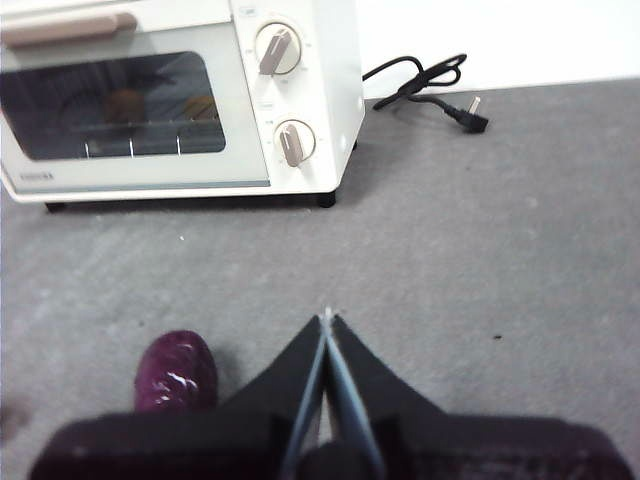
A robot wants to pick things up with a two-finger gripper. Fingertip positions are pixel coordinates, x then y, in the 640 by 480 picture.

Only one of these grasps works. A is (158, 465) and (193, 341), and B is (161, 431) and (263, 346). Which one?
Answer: A

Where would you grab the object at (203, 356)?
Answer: [[129, 409], [238, 379]]

